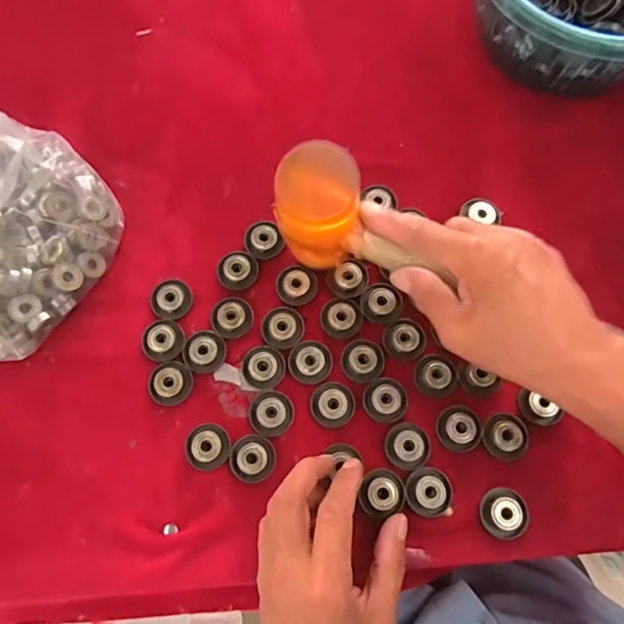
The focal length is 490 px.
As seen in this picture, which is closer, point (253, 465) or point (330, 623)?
point (330, 623)

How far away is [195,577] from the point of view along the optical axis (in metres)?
0.347

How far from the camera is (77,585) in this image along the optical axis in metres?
0.342

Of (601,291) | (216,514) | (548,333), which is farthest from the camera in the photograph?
(601,291)

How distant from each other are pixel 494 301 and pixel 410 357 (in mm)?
123

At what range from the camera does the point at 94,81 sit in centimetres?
45.8

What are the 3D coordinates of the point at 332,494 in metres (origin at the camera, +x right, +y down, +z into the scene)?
(0.013, 0.115, 0.308)

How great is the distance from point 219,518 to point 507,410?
0.228m

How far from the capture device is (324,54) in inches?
18.54

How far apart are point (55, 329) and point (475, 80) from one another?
0.422 m

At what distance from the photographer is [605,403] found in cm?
25.4

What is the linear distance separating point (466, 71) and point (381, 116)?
8.8 cm

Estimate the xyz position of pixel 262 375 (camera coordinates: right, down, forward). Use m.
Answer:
(-0.038, 0.048, 0.370)

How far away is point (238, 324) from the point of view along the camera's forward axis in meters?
0.386

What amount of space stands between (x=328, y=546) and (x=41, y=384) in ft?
0.838

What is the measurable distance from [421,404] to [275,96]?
0.996ft

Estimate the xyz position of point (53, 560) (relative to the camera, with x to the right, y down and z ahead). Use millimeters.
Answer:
(-181, 174, 342)

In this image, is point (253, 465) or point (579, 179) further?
point (579, 179)

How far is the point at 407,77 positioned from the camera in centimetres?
46.3

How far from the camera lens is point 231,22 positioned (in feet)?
1.544

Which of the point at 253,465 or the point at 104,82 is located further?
the point at 104,82

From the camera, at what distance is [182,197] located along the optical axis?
414mm

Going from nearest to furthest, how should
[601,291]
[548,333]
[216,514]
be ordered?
[548,333] → [216,514] → [601,291]
